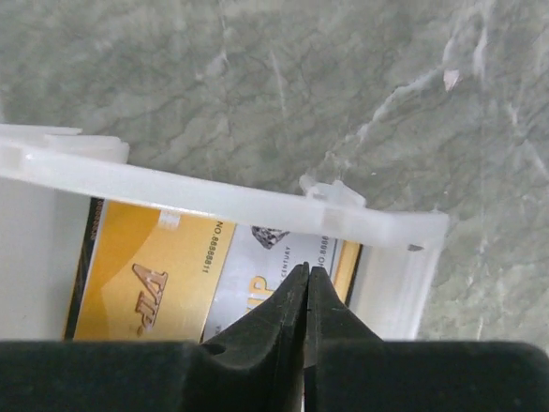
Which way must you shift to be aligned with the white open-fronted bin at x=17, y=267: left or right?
Left.
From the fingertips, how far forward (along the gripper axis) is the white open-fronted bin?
Approximately 0.5 centimetres.
